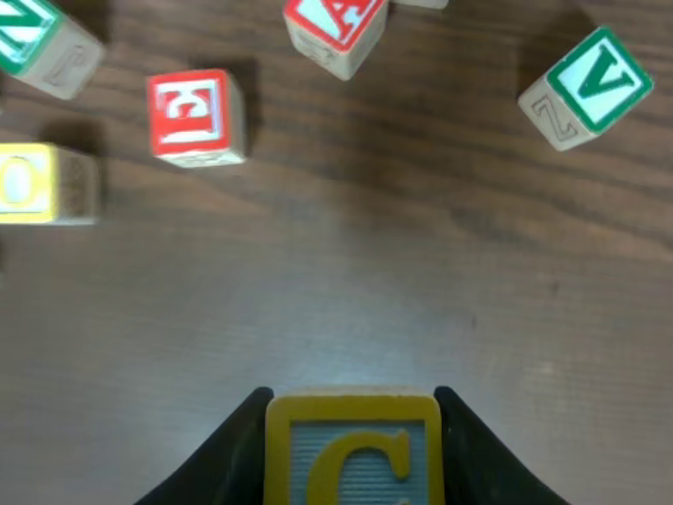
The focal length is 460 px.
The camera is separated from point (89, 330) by 20.5 cm.
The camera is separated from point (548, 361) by 19.6 cm.
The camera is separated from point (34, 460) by 20.8 cm.
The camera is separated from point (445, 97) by 19.4 cm.
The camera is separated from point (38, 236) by 20.4 cm.
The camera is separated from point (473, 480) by 6.2 cm.
